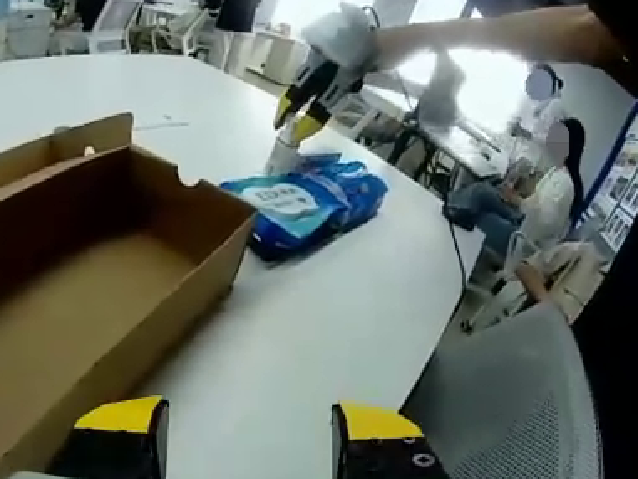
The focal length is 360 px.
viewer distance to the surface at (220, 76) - 101.0 cm
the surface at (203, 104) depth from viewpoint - 74.0 cm
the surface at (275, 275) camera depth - 38.4 cm
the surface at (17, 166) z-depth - 29.7 cm
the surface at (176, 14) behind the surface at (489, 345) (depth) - 206.6 cm
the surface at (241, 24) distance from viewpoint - 279.7 cm
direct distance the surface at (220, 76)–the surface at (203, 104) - 34.6 cm
